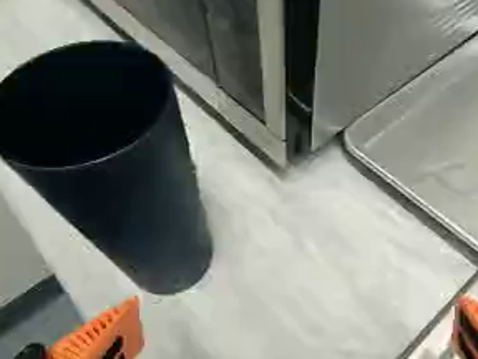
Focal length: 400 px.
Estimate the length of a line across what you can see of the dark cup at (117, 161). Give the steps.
Actual span ≈ 8.0 cm
Endpoints: (66, 217), (175, 100)
Span in pixels = √((175 - 66)² + (217 - 100)²) = 160 px
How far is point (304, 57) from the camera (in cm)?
25.6
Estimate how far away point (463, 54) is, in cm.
43.7
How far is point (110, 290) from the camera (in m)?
0.314
